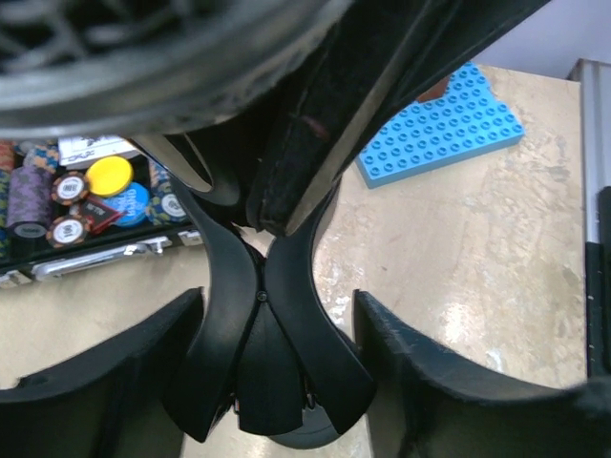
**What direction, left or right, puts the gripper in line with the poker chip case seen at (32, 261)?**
Left.

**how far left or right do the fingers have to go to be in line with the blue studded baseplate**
Right: 193 mm.

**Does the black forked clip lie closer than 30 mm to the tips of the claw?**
No.

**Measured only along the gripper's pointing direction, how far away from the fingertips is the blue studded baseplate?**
320 mm.

